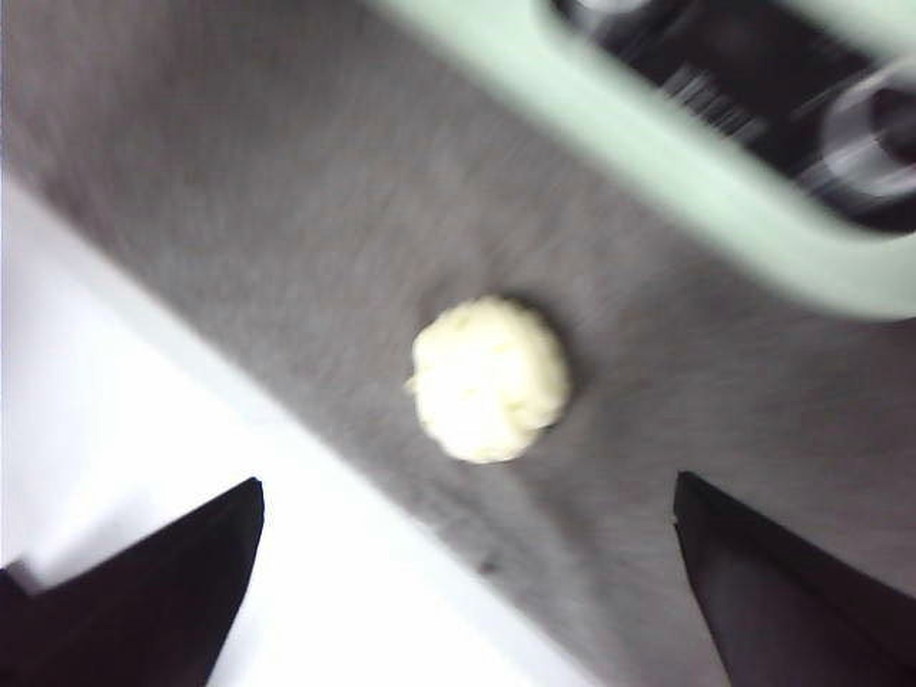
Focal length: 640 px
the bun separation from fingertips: 3 inches
